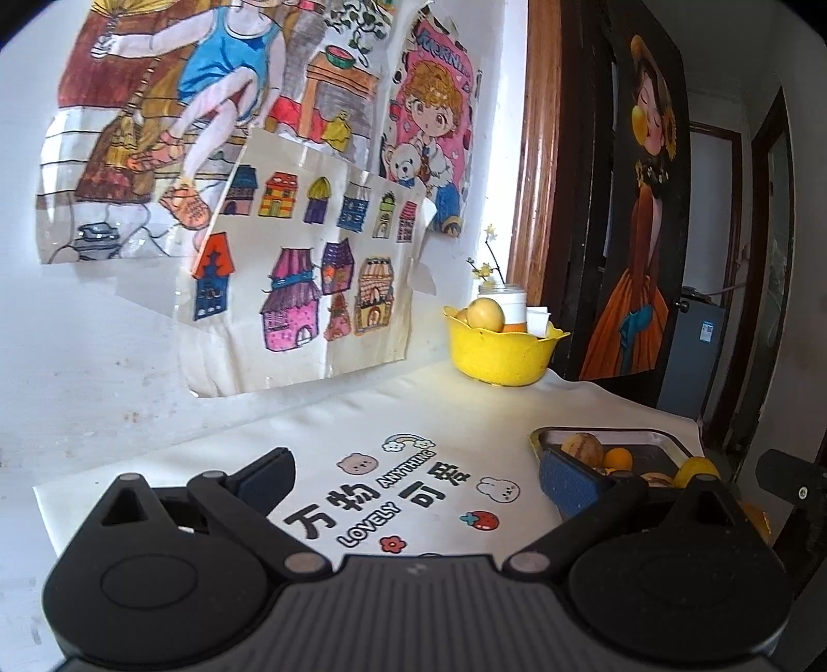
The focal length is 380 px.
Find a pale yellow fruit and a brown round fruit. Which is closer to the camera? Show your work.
Pale yellow fruit: at (484, 311), depth ≈ 54.7 cm
Brown round fruit: at (584, 446), depth ≈ 35.3 cm
Compare the depths: 35.3 < 54.7
Closer: brown round fruit
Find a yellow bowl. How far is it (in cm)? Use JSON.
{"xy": [515, 360], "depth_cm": 57.0}
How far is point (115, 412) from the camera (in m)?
0.25
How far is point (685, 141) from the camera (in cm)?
108.8
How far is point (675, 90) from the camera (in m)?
0.99
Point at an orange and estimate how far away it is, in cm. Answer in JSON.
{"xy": [618, 458], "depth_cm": 34.6}
